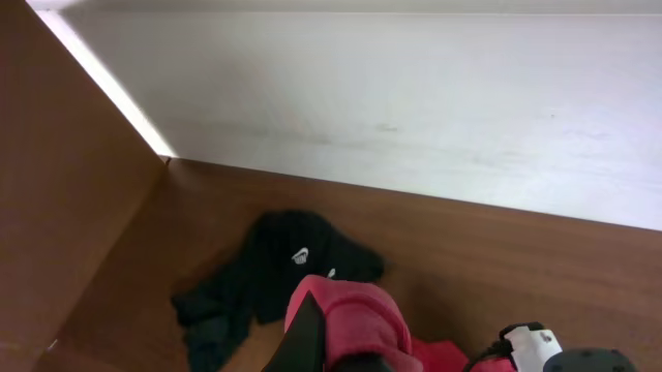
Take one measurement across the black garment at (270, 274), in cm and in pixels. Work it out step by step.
Physical size ≈ 29.7 cm
Opposite edges: (182, 325), (341, 234)
Size in the image = sqrt((341 - 182)^2 + (325 - 234)^2) = 183 px
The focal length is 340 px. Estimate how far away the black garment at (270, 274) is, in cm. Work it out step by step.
Depth = focal length * physical size / size in the image = 340 * 29.7 / 183 = 55.2 cm
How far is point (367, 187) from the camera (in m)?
0.68
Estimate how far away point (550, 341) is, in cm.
33.3
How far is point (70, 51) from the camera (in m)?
0.54
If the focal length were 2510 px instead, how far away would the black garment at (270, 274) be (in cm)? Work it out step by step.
Depth = focal length * physical size / size in the image = 2510 * 29.7 / 183 = 407.4 cm
